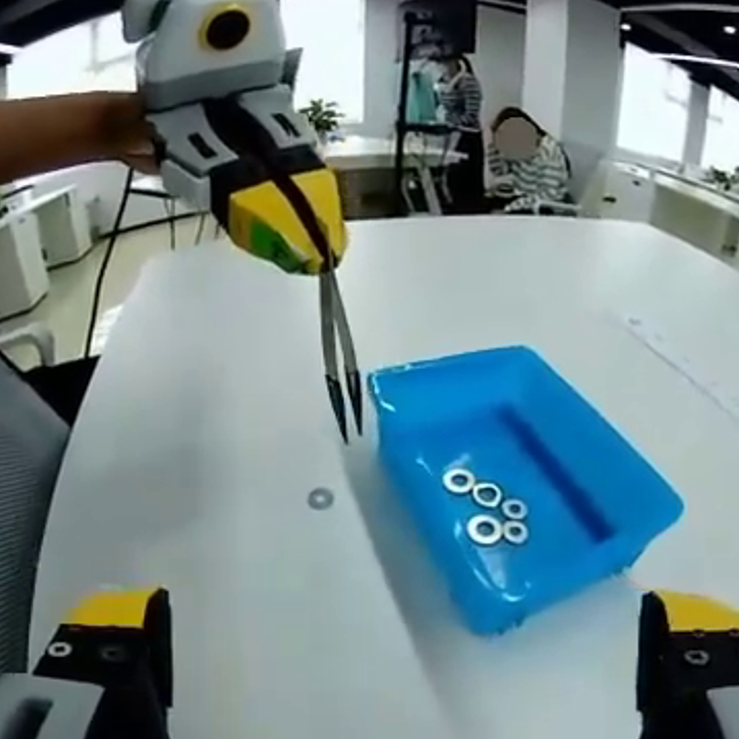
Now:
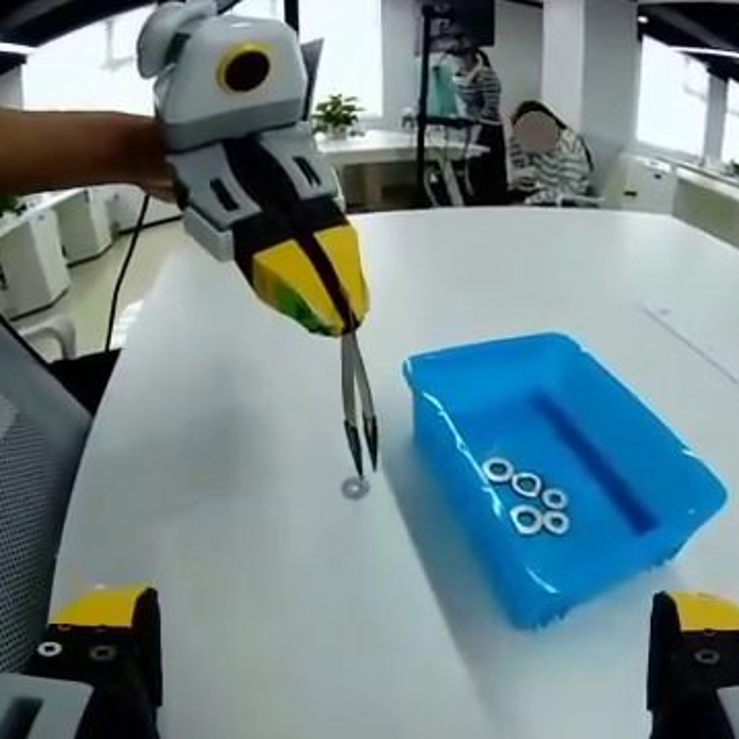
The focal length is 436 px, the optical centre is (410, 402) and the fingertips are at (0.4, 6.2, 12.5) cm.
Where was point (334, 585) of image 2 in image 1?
[300, 593]
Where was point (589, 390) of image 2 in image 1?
[551, 402]
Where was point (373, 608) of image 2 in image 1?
[337, 615]
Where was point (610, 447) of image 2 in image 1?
[571, 458]
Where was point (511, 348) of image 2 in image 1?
[476, 362]
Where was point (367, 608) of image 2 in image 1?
[331, 615]
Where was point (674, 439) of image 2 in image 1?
[631, 450]
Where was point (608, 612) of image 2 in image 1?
[565, 619]
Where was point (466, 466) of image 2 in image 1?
[428, 478]
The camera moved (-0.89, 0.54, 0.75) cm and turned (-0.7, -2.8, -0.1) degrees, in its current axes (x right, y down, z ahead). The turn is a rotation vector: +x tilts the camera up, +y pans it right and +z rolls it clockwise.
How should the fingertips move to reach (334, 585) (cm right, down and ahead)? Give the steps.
In image 1: (300, 593)
Lens distortion: too large to triangulate
Estimated depth ~ 19.9 cm
Right of the camera ~ -3.7 cm
Down from the camera ~ 9.0 cm
From the fingertips = (right, down, depth) - fingertips = (-3.7, 9.0, 19.9) - (0.4, 6.2, 12.5) = (-4.1, 2.8, 7.4) cm
Between the fingers? no
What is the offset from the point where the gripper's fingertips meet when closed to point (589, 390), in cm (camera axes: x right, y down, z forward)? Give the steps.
In image 1: (551, 402)
Lens distortion: too large to triangulate
Estimated depth ~ 26.9 cm
Right of the camera ~ 11.8 cm
Down from the camera ~ -0.8 cm
From the fingertips = (right, down, depth) - fingertips = (11.8, -0.8, 26.9) - (0.4, 6.2, 12.5) = (11.4, -7.0, 14.4) cm
Between the fingers? no
